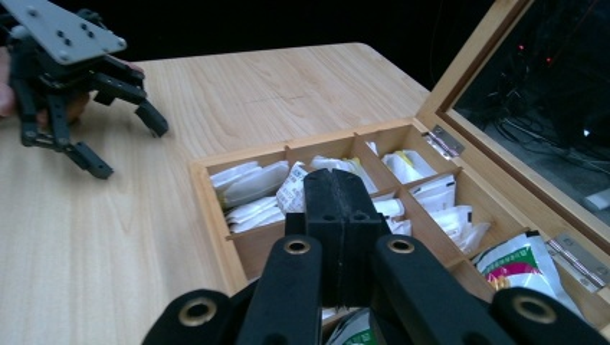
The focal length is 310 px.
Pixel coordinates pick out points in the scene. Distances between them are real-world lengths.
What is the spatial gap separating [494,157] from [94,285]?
1.118ft

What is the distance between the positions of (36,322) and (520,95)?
1.340ft

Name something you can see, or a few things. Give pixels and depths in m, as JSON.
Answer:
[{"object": "hinge", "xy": [446, 143], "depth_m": 0.298}, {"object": "green-printed packet", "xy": [530, 270], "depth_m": 0.222}]

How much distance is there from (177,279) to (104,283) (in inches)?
2.13

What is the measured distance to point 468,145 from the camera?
283mm

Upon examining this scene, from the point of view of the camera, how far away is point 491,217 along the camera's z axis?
0.258 m

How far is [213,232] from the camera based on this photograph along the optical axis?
200 millimetres

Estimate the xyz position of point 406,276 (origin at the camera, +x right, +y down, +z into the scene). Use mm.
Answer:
(20, 20, 61)

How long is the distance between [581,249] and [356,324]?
0.577 feet

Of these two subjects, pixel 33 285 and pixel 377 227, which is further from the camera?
pixel 33 285

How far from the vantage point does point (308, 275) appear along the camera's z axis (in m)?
0.061

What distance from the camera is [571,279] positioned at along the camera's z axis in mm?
212

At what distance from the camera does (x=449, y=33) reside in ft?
4.601

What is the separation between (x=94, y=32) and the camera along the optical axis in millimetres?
282

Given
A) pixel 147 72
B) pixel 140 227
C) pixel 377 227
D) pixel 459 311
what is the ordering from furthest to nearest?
pixel 147 72 → pixel 140 227 → pixel 377 227 → pixel 459 311

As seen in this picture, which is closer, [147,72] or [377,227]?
[377,227]

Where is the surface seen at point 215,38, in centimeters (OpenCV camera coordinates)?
(-28.4, -42.8, 99.2)

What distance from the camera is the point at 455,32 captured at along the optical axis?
1.373 m
